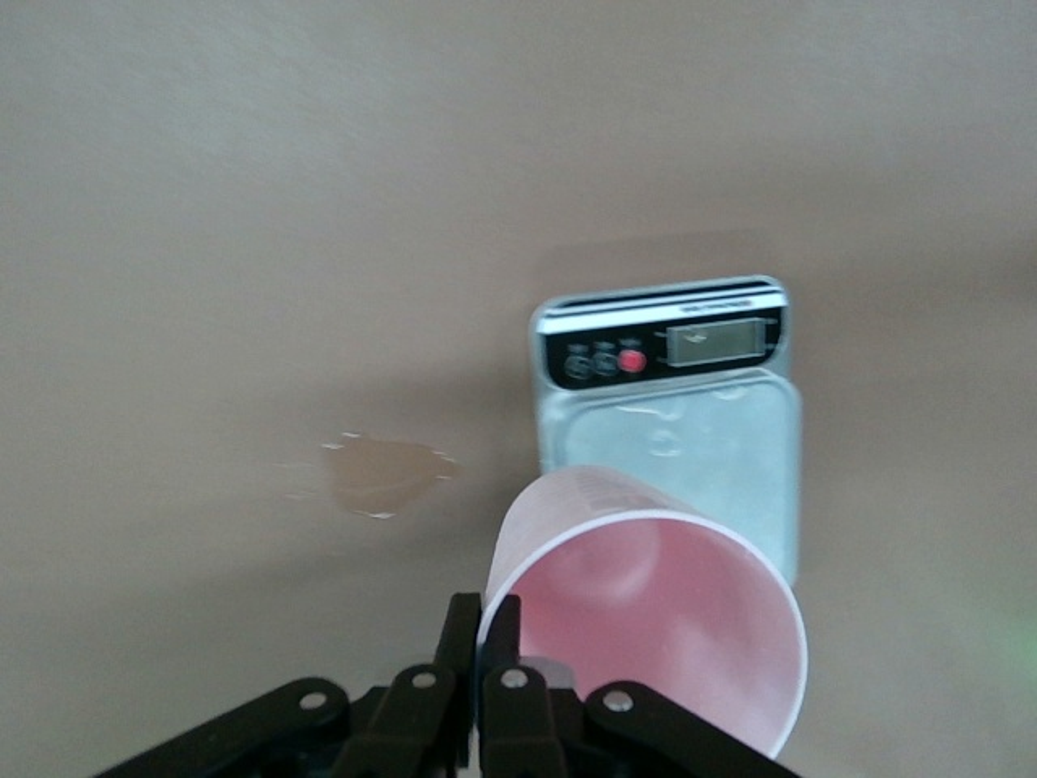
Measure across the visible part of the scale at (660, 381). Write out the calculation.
Real span ≈ 14.6 cm
Edges: (541, 447), (799, 426)
Apparent span = √((799 − 541)² + (447 − 426)²) = 259 px
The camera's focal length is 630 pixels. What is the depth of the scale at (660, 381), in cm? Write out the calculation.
Depth = focal length × real span ÷ apparent span = 630 × 14.6 ÷ 259 = 35.5 cm
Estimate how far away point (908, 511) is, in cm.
42.9
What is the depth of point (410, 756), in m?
0.090
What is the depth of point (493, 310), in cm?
33.8
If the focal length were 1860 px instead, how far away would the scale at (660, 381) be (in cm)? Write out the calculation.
Depth = focal length × real span ÷ apparent span = 1860 × 14.6 ÷ 259 = 104.8 cm
